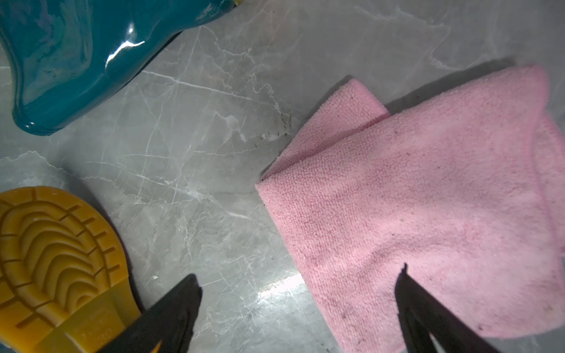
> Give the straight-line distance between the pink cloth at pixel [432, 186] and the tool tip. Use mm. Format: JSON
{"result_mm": 108}
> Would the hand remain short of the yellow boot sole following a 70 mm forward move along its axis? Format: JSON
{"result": false}
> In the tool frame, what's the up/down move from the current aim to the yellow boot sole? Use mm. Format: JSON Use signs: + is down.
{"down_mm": 77}
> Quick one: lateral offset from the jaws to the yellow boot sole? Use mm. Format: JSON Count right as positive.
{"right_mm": -186}
